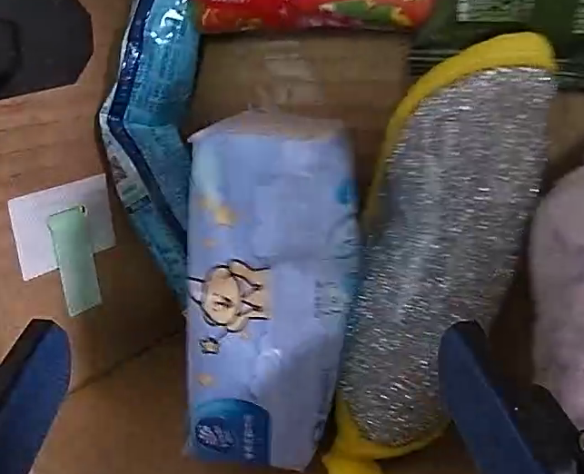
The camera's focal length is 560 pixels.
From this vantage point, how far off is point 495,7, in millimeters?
120 millimeters

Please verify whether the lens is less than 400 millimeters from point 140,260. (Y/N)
Y

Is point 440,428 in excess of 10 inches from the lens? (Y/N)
N

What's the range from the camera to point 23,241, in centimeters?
17.3 centimeters

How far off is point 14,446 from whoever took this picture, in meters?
0.081 meters

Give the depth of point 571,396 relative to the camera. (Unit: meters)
0.108 meters

